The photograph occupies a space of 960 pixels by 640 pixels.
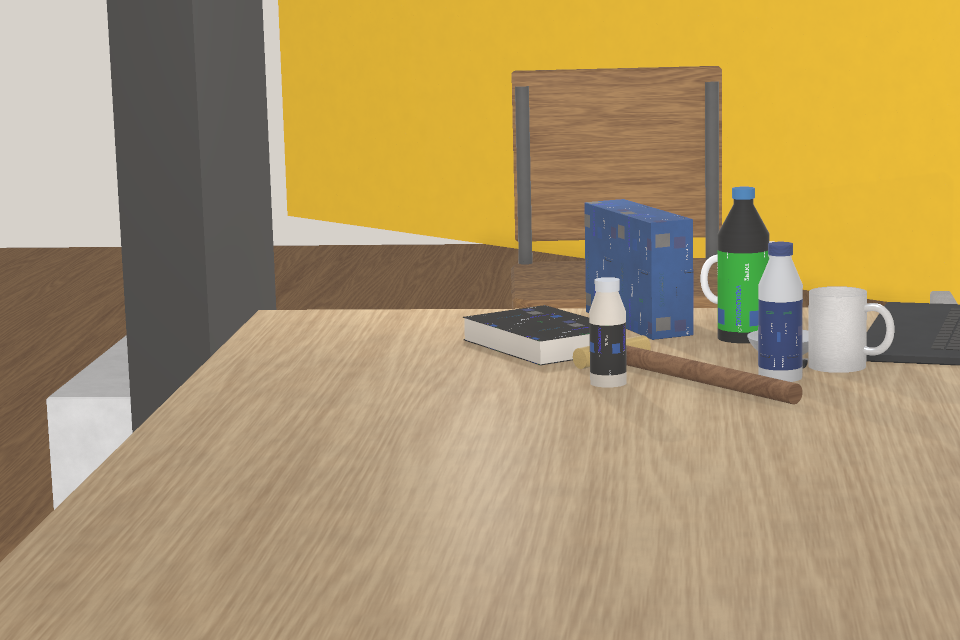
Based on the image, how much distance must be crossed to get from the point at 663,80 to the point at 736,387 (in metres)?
1.807

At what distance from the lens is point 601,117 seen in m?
4.252

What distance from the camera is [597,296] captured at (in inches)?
100.91

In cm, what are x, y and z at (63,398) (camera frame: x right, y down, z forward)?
(-82.0, 15.5, 416.9)

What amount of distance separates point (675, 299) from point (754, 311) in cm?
11.0

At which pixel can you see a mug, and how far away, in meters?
(842, 329), 2.607 meters

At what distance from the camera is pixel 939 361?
264.4 cm

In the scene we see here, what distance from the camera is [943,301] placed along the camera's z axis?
13.687 feet

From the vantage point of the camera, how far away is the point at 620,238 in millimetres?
2893

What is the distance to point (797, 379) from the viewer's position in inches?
101.60

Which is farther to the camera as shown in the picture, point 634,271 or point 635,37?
point 635,37

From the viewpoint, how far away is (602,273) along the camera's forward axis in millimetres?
2960

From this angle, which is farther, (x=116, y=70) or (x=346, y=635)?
(x=116, y=70)

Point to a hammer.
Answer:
[699,372]

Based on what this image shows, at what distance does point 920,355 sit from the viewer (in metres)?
2.651

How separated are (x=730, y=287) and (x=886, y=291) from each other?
11.415ft

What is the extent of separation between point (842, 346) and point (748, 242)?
0.749 feet

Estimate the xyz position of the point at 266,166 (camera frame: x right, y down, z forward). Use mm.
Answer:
(-432, -311, 4284)

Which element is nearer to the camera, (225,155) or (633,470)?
(633,470)
